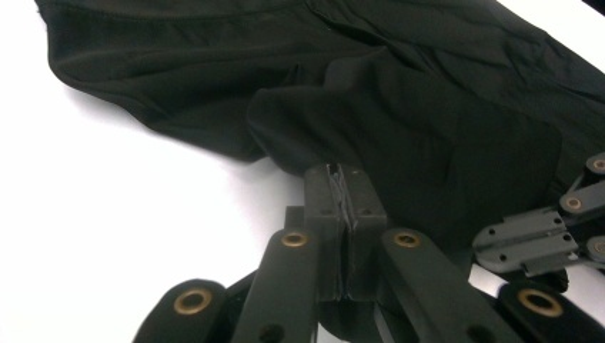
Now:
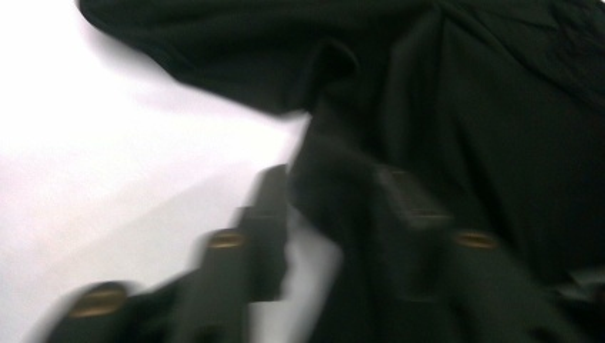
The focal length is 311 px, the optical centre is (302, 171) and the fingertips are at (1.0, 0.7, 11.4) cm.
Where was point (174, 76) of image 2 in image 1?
[150, 126]
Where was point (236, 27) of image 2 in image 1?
[207, 76]
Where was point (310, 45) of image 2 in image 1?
[276, 88]
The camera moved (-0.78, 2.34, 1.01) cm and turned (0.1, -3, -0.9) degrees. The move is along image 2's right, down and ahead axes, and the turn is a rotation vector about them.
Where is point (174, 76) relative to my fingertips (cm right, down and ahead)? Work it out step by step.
Match in image 1: (150, 126)
Lens distortion: small
Corrected for the turn = (150, 126) rotated by (-0.1, 3, 0.9) degrees = (170, 125)
Parallax in y = 125 - 76 = 49 px
Pixels from centre = 125 - 171 = -46 px
Depth = (focal length × move down - pixels from centre × move ahead) / parallax = (311 × 2.34 - (-46) × 1.01) / 49 = (727.74 - (-46.46)) / 49 = 774.2 / 49 = 15.8 cm
Right of the camera = (x - centre x) × depth / focal length = (174 - 302) × 15.8 / 311 = -6.5 cm
Down from the camera = (y - centre y) × depth / focal length = (76 - 171) × 15.8 / 311 = -4.8 cm
From the fingertips = (right, down, depth) - fingertips = (-6.5, -4.8, 15.8) - (1.0, 0.7, 11.4) = (-7.5, -5.5, 4.4) cm
Between the fingers? no
